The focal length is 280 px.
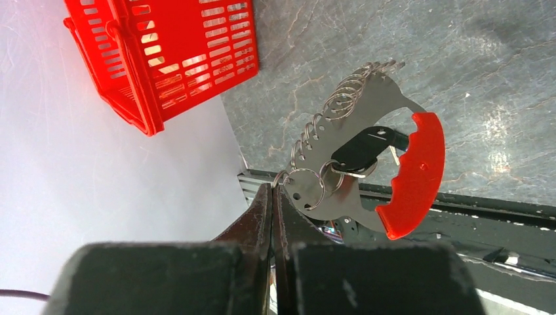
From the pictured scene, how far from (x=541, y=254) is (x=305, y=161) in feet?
1.03

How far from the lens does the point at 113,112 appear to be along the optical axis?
627mm

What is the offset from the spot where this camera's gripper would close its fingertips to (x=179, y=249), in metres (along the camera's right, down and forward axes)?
(-0.010, -0.007, -0.115)

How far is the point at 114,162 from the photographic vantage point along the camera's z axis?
25.03 inches

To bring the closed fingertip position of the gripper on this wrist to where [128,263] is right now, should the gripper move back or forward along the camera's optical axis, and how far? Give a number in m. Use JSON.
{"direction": "back", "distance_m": 0.117}

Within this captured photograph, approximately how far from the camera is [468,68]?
0.941 ft

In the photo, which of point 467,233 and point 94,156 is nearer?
point 467,233

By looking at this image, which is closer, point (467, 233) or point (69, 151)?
point (467, 233)

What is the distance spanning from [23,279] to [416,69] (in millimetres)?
779

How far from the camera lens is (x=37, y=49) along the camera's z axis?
0.54 metres

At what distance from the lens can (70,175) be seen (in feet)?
1.93

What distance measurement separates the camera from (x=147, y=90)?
0.38 metres

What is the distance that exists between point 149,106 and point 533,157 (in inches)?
17.76

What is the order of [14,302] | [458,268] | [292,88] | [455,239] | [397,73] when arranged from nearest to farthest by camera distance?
1. [458,268]
2. [397,73]
3. [455,239]
4. [292,88]
5. [14,302]

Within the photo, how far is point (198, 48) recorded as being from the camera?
0.43 metres

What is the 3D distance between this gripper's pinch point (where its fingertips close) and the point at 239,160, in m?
0.68

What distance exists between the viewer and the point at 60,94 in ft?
1.87

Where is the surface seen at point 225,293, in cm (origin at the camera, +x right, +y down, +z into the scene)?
(-0.6, 1.6, 3.4)

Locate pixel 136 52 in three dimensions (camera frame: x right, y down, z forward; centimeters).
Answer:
(-17.9, -13.4, 35.8)

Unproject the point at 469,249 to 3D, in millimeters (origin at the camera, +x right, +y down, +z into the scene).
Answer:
(250, 119, 363)

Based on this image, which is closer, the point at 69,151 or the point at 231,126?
the point at 69,151

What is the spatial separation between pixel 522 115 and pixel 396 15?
165 millimetres

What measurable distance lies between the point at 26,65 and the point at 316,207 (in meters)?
0.65

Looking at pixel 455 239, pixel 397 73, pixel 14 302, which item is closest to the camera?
pixel 397 73

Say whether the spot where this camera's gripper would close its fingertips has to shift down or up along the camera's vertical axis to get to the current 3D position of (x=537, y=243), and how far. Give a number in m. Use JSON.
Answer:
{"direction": "down", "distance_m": 0.075}

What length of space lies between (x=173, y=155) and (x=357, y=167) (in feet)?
2.05

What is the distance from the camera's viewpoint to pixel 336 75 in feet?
1.36
